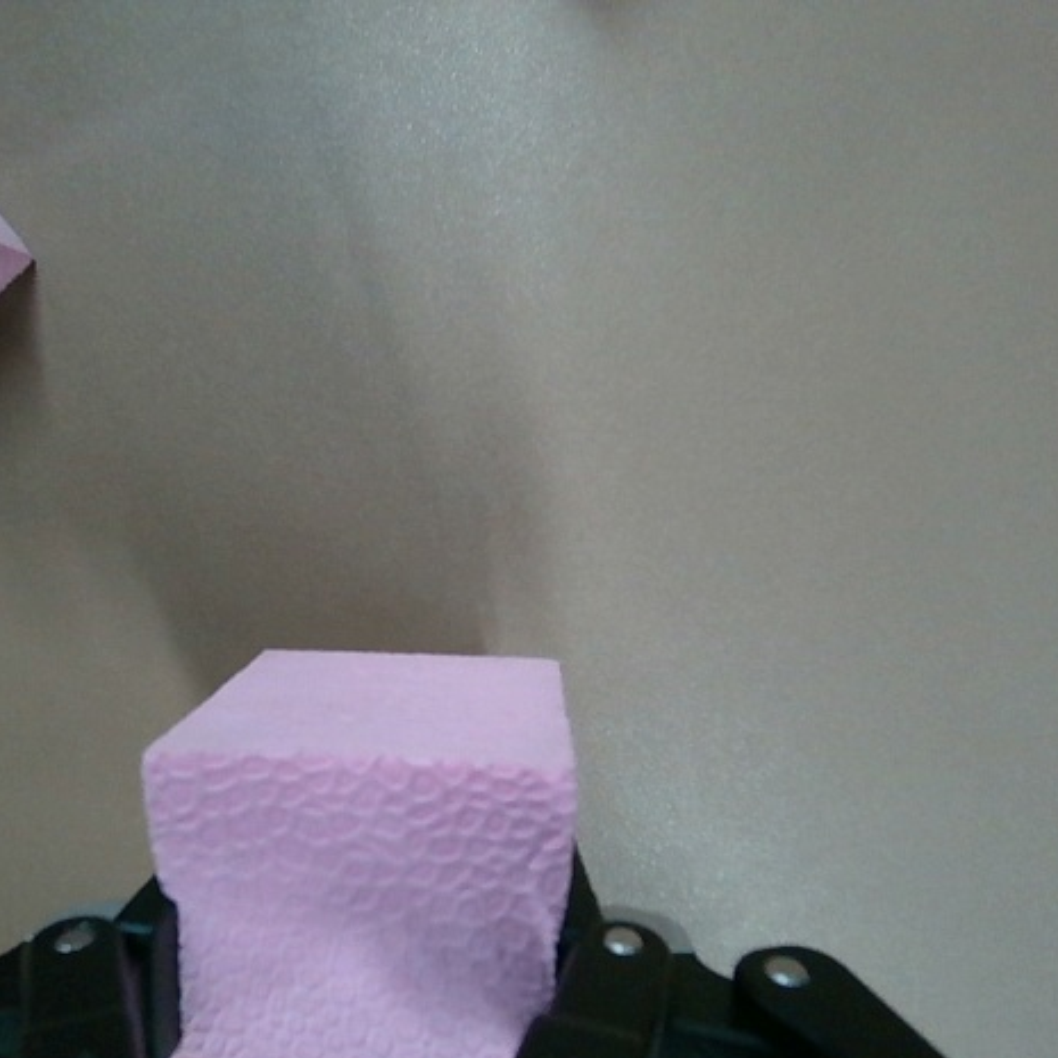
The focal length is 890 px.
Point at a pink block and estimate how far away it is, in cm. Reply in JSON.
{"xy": [365, 808], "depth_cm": 11.5}
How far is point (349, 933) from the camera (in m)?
0.119
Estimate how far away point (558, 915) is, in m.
0.117
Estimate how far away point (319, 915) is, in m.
0.119
